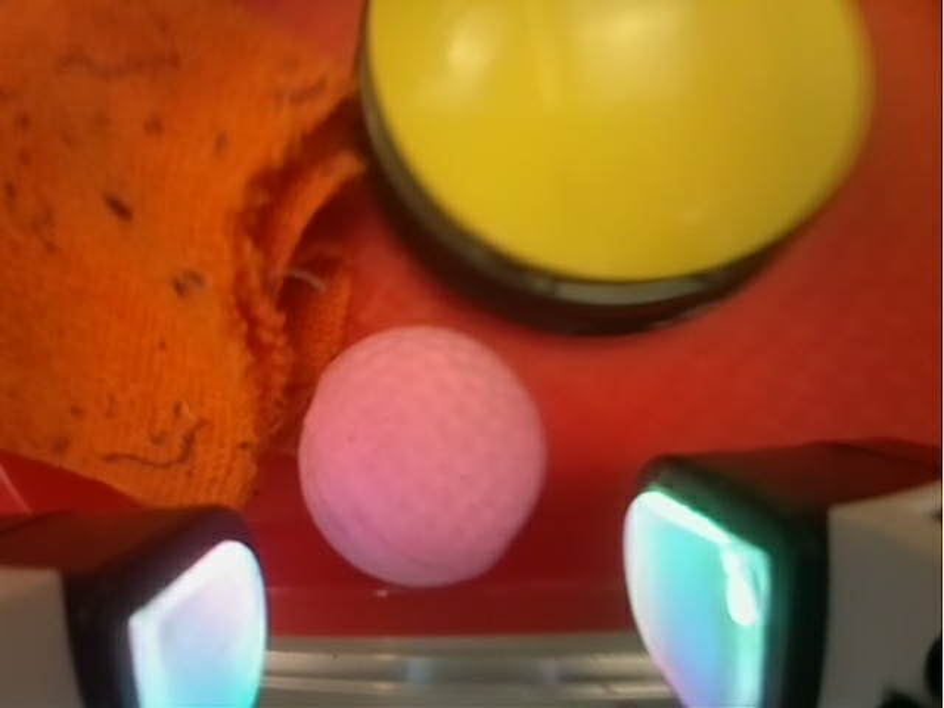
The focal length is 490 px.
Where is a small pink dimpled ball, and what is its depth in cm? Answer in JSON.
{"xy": [424, 453], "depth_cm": 6.9}
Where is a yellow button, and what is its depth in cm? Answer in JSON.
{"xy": [611, 126], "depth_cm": 6.4}
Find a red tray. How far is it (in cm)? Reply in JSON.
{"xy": [766, 384], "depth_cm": 9.4}
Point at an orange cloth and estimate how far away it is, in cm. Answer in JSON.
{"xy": [132, 235], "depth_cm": 7.0}
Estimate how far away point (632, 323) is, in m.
0.09
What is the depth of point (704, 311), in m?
0.09
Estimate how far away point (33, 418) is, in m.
0.08
